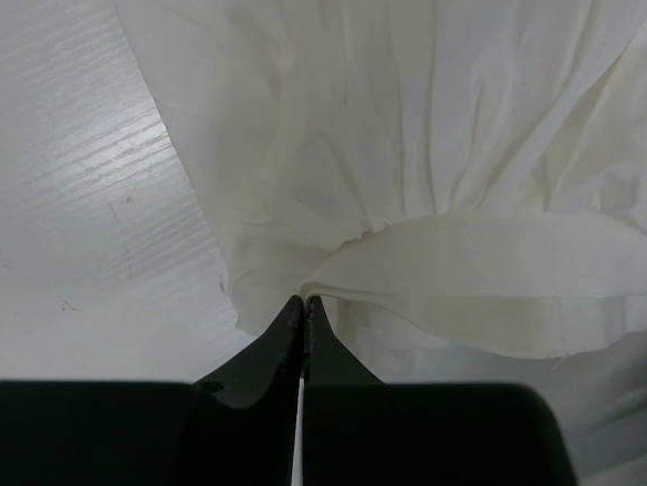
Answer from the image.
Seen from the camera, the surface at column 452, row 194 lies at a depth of 201 mm.
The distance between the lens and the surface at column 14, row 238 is 181 mm.
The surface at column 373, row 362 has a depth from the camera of 230 mm.
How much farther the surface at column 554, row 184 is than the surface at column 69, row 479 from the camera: 178 mm.
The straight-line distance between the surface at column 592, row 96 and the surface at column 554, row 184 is 41 mm.
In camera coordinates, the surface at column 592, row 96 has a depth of 194 mm.
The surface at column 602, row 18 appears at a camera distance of 179 mm.
